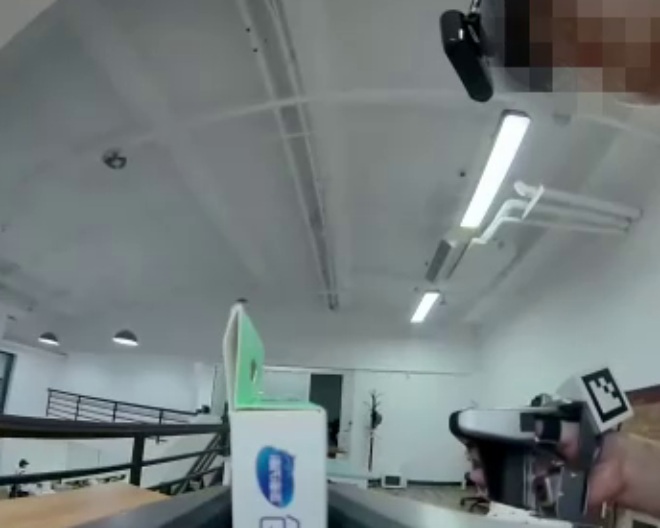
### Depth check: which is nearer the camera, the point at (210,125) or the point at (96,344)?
point at (210,125)

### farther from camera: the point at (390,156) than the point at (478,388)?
Nope

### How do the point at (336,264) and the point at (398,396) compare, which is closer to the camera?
point at (336,264)

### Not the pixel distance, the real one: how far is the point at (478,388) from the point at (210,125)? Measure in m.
6.01

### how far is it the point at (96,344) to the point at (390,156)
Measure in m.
7.00

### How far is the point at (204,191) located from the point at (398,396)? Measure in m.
4.83

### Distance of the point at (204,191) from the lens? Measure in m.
3.28

